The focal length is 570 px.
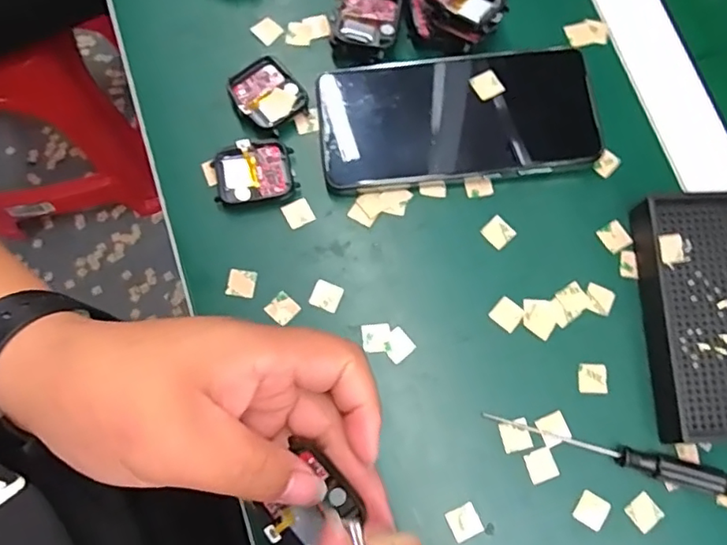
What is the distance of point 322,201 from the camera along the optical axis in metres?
0.343

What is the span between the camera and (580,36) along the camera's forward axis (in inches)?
14.66

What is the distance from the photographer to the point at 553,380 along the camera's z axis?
1.020ft

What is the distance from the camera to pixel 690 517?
29.0cm

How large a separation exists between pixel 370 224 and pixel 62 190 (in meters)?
0.822

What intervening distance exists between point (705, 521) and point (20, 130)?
1.253 meters

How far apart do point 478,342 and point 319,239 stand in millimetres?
109

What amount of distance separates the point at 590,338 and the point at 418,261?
0.106 metres

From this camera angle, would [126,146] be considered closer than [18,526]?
No

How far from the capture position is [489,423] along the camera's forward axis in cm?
30.4

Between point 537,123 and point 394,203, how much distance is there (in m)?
0.120

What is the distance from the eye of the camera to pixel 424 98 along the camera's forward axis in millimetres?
349

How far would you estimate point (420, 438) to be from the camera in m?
0.303

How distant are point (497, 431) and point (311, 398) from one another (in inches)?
4.65

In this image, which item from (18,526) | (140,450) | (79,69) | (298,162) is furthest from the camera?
(79,69)

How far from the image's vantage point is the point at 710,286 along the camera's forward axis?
1.017 feet

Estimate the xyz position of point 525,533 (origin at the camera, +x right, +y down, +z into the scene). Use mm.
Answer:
(86, 138, 290)

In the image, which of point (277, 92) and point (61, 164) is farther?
point (61, 164)

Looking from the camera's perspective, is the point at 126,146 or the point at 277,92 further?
the point at 126,146

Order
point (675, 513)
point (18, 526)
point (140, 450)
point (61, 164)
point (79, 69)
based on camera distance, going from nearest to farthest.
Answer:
1. point (140, 450)
2. point (18, 526)
3. point (675, 513)
4. point (79, 69)
5. point (61, 164)

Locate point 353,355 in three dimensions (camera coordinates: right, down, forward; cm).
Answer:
(-0.4, 3.4, 23.0)

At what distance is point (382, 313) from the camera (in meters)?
0.322

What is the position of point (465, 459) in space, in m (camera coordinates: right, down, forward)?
(0.055, 0.101, 0.299)
